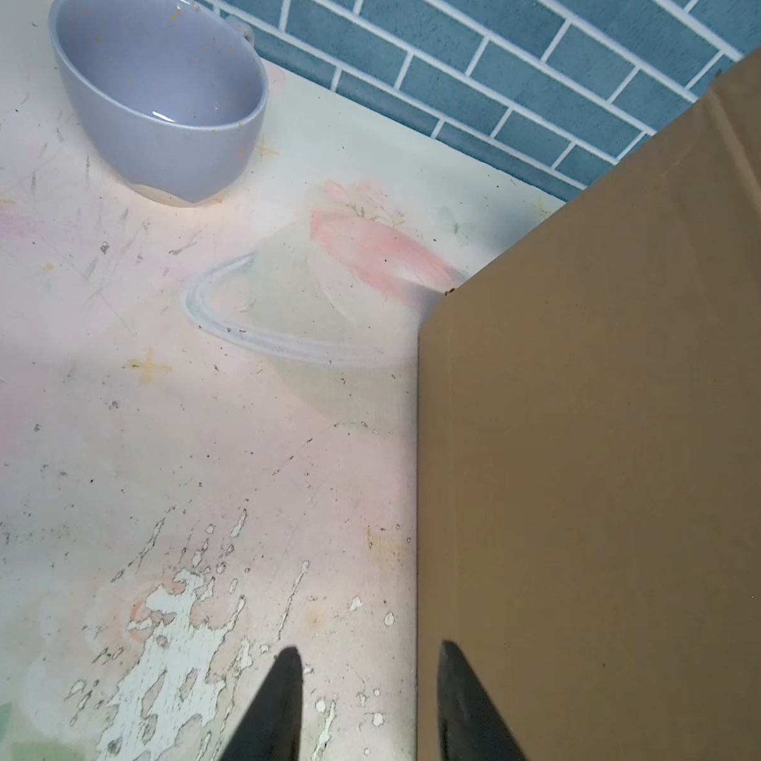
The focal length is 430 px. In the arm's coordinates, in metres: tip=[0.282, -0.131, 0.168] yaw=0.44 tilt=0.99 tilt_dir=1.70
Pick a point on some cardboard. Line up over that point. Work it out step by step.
Cardboard: pixel (706, 455)
Spot straight below the gripper: (242, 637)
Gap right in the picture ≈ 0.105 m
Gap up in the picture ≈ 0.050 m
Picture right, in the arm's axes = (cos(yaw), sin(yaw)) = (cos(0.44), sin(0.44)) = (0.905, 0.426)
Picture up, in the arm's axes = (-sin(yaw), cos(yaw)) = (-0.426, 0.905)
Move = gap right × picture right + gap up × picture up = 0.105 × (0.905, 0.426) + 0.050 × (-0.426, 0.905) = (0.074, 0.090) m
Goal = tip + move = (0.282, -0.131) + (0.074, 0.090) = (0.356, -0.041) m
Distance to move = √(0.074² + 0.090²) = 0.117 m
Lined up before moving (within 0.02 m)? 0.117 ≥ 0.02, so no
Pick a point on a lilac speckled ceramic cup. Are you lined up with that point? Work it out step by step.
Lilac speckled ceramic cup: pixel (164, 77)
Spot straight below the gripper: (242, 637)
Gap right in the picture ≈ -0.105 m
Gap up in the picture ≈ 0.354 m
Picture right, in the arm's axes = (cos(yaw), sin(yaw)) = (cos(0.44), sin(0.44)) = (0.905, 0.426)
Picture up, in the arm's axes = (-sin(yaw), cos(yaw)) = (-0.426, 0.905)
Move = gap right × picture right + gap up × picture up = -0.105 × (0.905, 0.426) + 0.354 × (-0.426, 0.905) = (-0.246, 0.276) m
Goal = tip + move = (0.282, -0.131) + (-0.246, 0.276) = (0.036, 0.145) m
Distance to move = √((-0.246)² + 0.276²) = 0.370 m
Lined up (within 0.02 m)? 0.370 ≥ 0.02, so no
